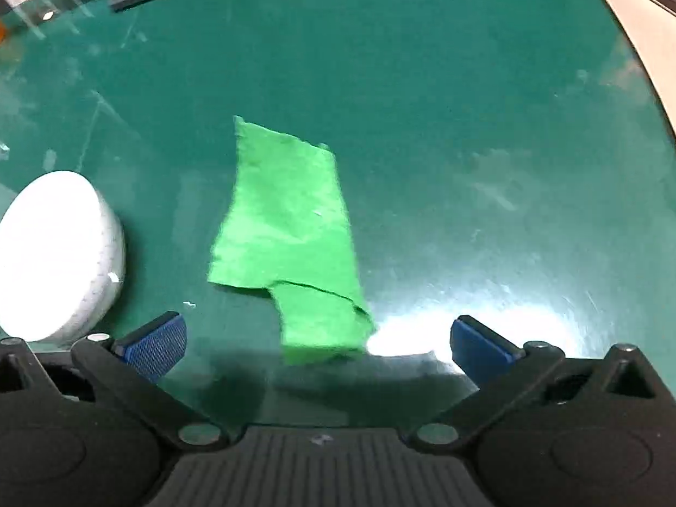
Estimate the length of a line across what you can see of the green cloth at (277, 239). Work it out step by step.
Physical size ≈ 7.8 cm
Edges: (211, 255), (349, 222)
Size in the image = √((349 - 211)² + (255 - 222)²) = 142 px
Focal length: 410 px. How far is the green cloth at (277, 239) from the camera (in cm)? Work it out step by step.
Depth = focal length · physical size / size in the image = 410 · 7.8 / 142 = 22.5 cm
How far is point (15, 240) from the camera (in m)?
0.21
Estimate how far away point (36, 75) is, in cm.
36.0
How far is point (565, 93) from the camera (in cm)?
23.2
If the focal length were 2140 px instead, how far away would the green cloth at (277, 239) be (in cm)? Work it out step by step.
Depth = focal length · physical size / size in the image = 2140 · 7.8 / 142 = 117.5 cm
